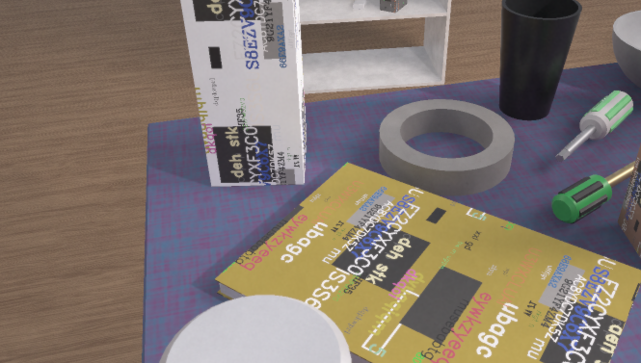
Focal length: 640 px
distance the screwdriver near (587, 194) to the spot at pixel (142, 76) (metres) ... 2.119
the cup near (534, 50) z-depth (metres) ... 0.534
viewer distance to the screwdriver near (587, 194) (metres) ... 0.457
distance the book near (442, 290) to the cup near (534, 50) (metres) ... 0.245
